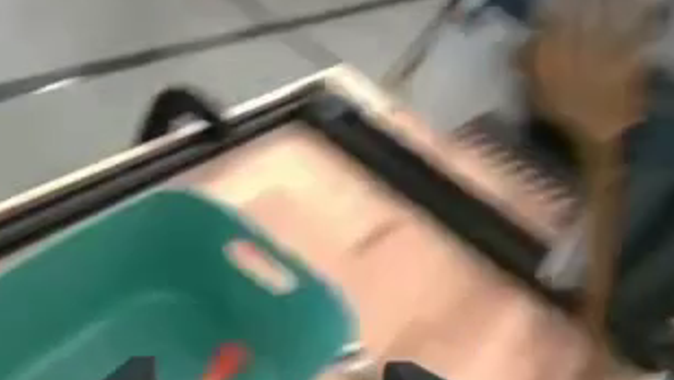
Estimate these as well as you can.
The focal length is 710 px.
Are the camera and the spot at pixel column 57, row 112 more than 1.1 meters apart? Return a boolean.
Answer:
true
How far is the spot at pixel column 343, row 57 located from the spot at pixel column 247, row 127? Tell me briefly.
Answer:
Straight line: 2.720 meters.
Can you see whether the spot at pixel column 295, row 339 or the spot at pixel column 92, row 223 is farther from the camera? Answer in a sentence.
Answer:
That would be the spot at pixel column 295, row 339.
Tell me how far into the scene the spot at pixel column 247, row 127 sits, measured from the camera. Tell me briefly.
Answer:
Around 0.658 meters.
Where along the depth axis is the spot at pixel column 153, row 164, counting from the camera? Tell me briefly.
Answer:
0.546 meters from the camera.
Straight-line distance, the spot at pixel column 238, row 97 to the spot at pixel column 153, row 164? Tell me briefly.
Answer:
roughly 2.126 meters
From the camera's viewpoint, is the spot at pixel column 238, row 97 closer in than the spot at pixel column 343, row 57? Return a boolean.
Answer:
true
